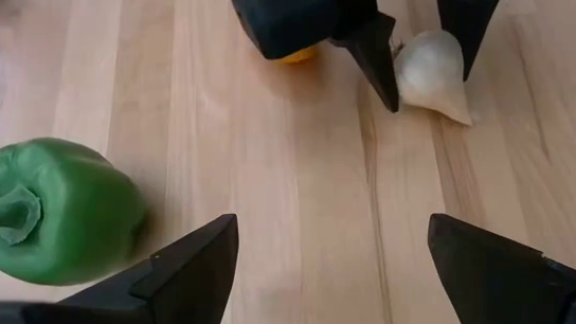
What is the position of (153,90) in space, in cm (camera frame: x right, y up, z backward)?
(-10.4, 5.5, -27.1)

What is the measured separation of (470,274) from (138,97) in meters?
0.26

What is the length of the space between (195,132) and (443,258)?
0.20 metres

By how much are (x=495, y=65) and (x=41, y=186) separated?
0.944 ft

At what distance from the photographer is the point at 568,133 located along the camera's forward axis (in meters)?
0.22

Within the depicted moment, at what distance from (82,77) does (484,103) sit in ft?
1.01

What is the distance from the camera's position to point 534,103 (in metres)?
0.23

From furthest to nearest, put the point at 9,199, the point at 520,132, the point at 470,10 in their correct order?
the point at 520,132
the point at 470,10
the point at 9,199

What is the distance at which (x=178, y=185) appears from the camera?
243mm

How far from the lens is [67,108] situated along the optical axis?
27.6 cm

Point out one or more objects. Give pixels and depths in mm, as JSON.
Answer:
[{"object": "green pepper", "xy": [52, 211], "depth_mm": 166}]

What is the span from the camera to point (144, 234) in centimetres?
23.5

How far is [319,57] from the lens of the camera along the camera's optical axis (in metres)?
0.26

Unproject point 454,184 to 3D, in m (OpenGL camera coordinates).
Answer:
(0.108, -0.015, -0.217)

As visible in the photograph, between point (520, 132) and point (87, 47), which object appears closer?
point (520, 132)

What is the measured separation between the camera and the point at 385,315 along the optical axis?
19.8 cm

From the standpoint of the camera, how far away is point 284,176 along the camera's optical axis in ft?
0.77

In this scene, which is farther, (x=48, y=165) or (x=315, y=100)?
(x=315, y=100)
